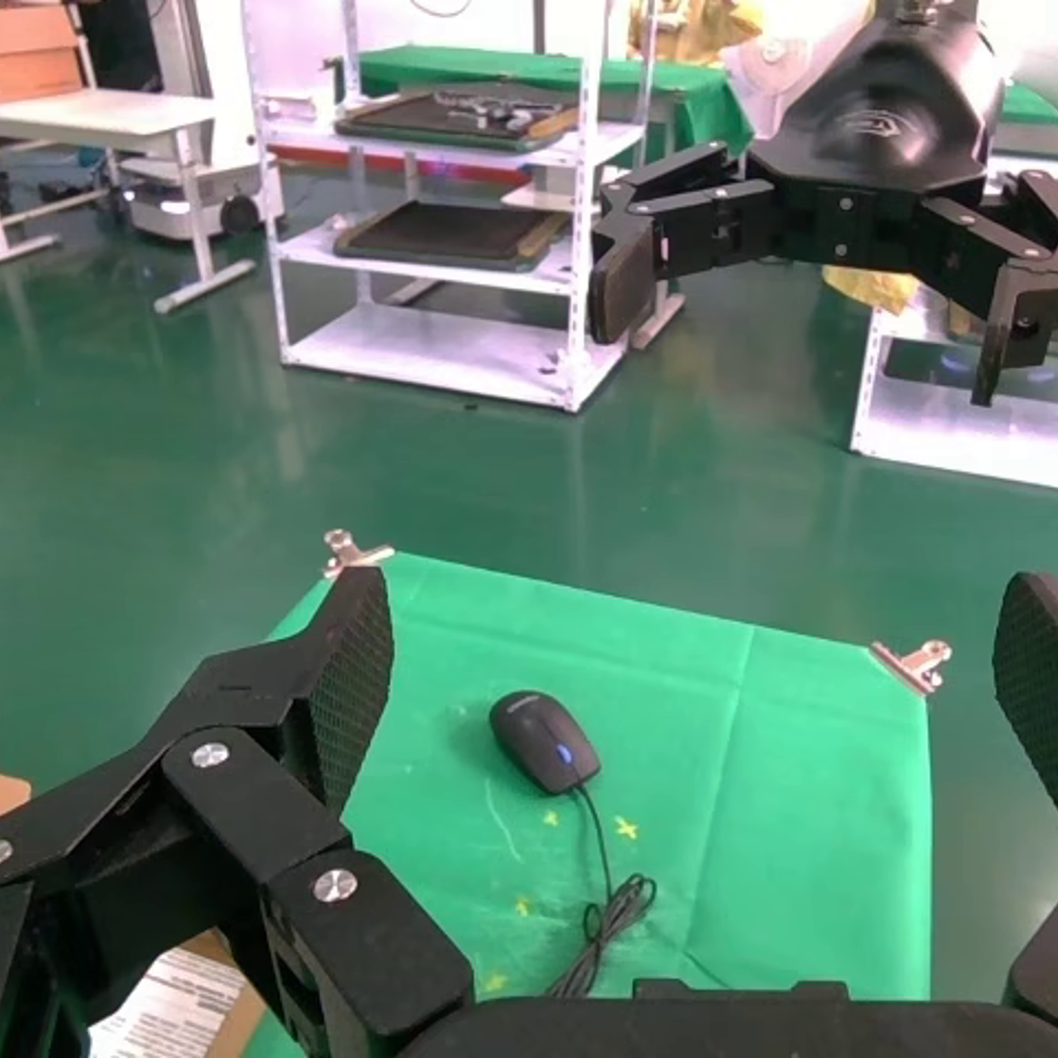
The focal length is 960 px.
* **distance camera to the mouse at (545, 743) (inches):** 28.0
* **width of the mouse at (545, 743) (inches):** 2.0
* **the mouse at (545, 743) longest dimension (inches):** 3.5
